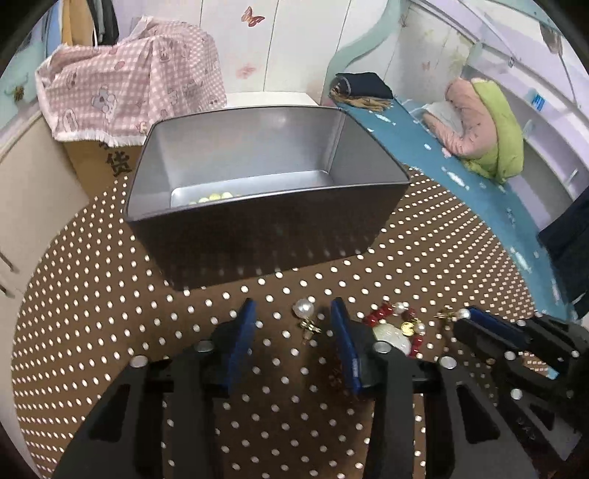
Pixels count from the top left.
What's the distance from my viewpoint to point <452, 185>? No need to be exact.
0.80 m

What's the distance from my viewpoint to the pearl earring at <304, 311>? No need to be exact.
0.13 m

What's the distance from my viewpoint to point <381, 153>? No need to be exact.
0.13 m

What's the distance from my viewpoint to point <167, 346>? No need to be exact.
0.11 m

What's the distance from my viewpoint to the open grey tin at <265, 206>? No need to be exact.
0.09 m

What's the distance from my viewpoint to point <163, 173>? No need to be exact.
0.14 m

